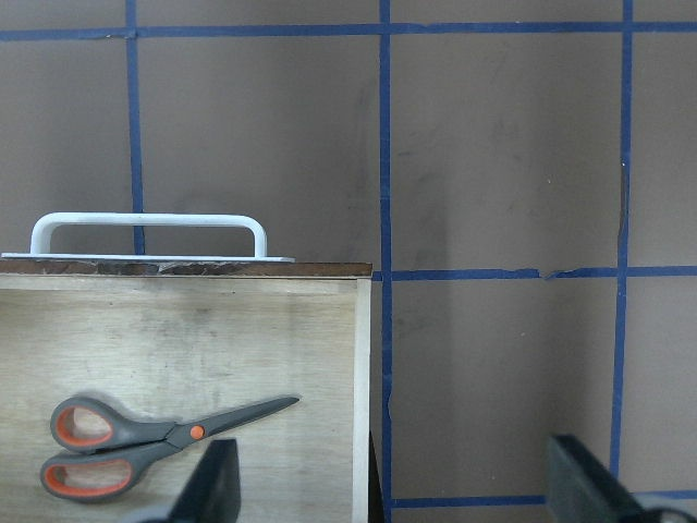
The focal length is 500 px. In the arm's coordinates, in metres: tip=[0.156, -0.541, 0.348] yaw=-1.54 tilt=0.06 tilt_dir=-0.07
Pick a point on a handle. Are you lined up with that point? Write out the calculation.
Handle: pixel (85, 425)
Going straight down, the gripper lands at: (367, 334)
Error right in the picture: about -0.218 m
Error up in the picture: about -0.073 m
Picture right, in the arm's axes = (cos(yaw), sin(yaw)) = (cos(-1.54), sin(-1.54)) = (0.031, -1.000)
Picture up, in the arm's axes = (-sin(yaw), cos(yaw)) = (1.000, 0.031)
Move = error right * picture right + error up * picture up = -0.218 * (0.031, -1.000) + (-0.073) * (1.000, 0.031) = (-0.080, 0.216) m
Goal = tip + move = (0.156, -0.541) + (-0.080, 0.216) = (0.076, -0.325) m
Length of the move = sqrt((-0.080)^2 + 0.216^2) = 0.230 m
Lined up (within 0.02 m)? 0.230 >= 0.02, so no
